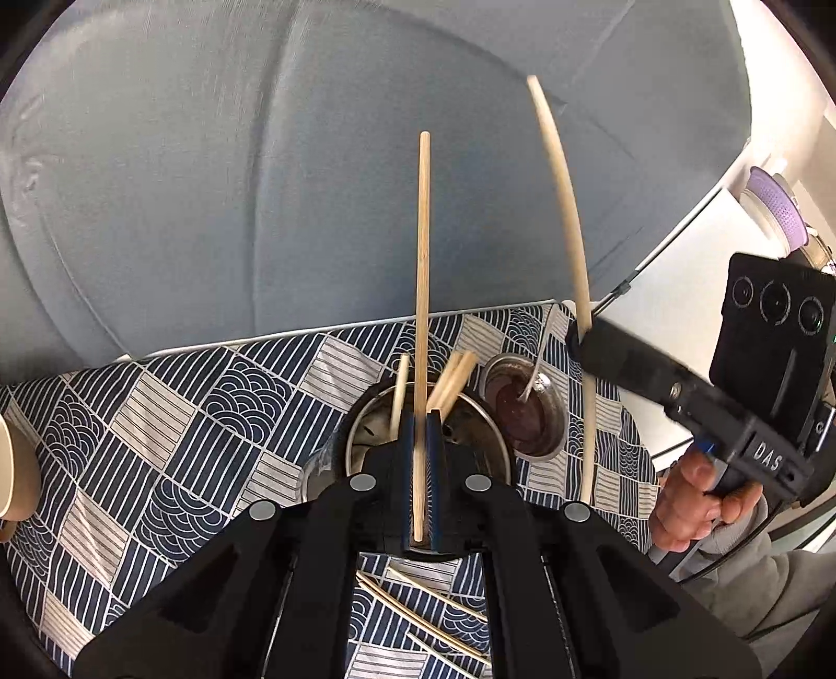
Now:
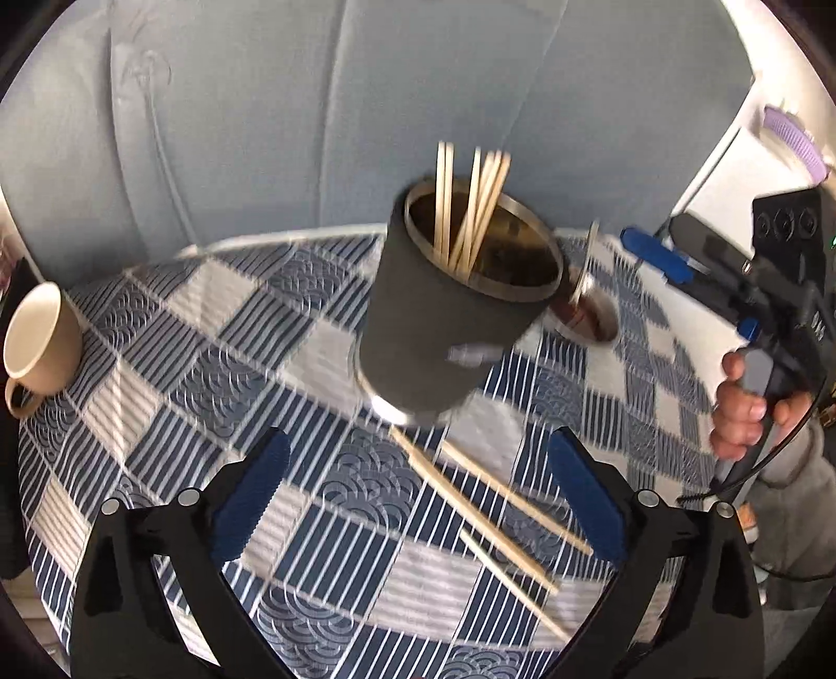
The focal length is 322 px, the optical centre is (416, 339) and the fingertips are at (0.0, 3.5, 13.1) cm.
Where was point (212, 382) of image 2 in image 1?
[171, 519]
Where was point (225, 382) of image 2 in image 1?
[184, 519]
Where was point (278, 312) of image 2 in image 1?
[222, 440]
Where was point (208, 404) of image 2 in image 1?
[173, 542]
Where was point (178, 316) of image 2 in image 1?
[123, 442]
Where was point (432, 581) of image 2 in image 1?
[388, 669]
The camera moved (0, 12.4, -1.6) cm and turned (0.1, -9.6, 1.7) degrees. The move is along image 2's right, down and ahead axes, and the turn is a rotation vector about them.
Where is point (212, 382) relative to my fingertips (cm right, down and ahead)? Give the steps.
Match in image 1: (171, 519)
Lens distortion: too large to triangulate
Depth by eye ≈ 22.9 cm
Right of the camera ≈ -17.1 cm
Down from the camera ≈ 3.6 cm
From the fingertips = (right, down, depth) − fingertips = (-17.1, 3.6, 22.9) − (0.0, 3.5, 13.1) = (-17.1, 0.1, 9.8) cm
Is that point where the fingertips would close? no
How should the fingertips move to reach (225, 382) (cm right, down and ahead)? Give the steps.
Match in image 1: (184, 519)
Lens distortion: too large to triangulate
Depth by eye ≈ 23.3 cm
Right of the camera ≈ -15.9 cm
Down from the camera ≈ 3.5 cm
From the fingertips = (right, down, depth) − fingertips = (-15.9, 3.5, 23.3) − (0.0, 3.5, 13.1) = (-15.9, 0.0, 10.2) cm
Is that point where the fingertips would close? no
